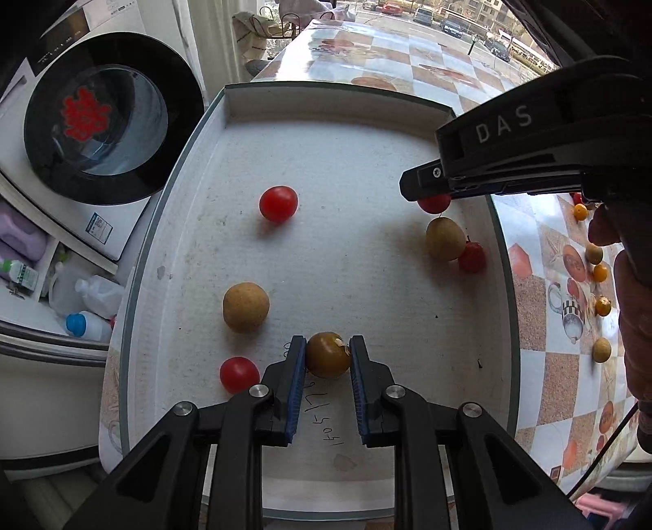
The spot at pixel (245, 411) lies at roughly 0.067 metres from the camera.
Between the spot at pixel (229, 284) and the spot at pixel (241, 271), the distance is 0.010 metres.
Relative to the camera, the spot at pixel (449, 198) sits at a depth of 0.142 metres.
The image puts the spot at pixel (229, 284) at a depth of 0.139 metres.
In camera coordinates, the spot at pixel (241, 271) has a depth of 0.142 metres.
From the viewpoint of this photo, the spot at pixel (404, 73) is 0.244 metres away.
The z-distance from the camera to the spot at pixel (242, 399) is 0.072 metres.
